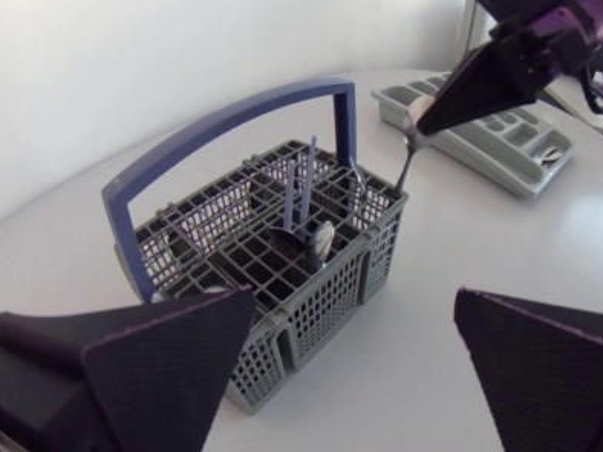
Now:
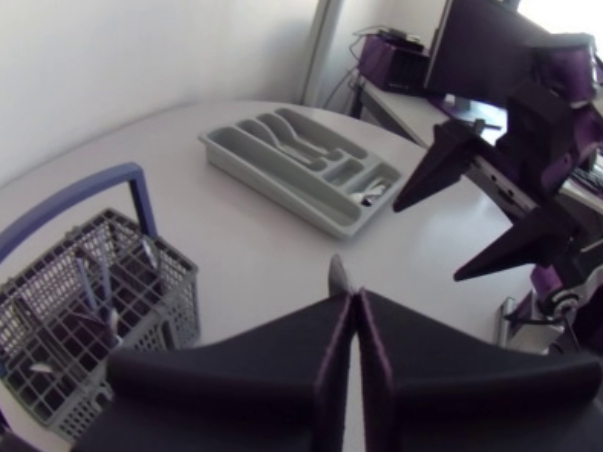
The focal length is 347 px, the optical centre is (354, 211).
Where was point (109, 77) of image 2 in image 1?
[268, 37]
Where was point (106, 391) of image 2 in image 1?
[291, 328]
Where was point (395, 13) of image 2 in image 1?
out of view
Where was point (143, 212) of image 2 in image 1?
[346, 135]
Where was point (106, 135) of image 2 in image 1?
hidden
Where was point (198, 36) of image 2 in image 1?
[354, 3]
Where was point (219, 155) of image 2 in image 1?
[395, 110]
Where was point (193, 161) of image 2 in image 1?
[365, 118]
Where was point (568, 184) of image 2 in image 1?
out of view
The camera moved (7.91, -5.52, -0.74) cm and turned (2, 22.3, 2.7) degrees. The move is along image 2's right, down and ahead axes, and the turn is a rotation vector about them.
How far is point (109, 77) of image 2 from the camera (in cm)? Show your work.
In image 1: (268, 37)
Lens distortion: too large to triangulate
Depth ≈ 59.0 cm
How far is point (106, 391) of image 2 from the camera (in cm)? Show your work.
In image 1: (291, 328)
Lens distortion: too large to triangulate
Depth ≈ 20.9 cm
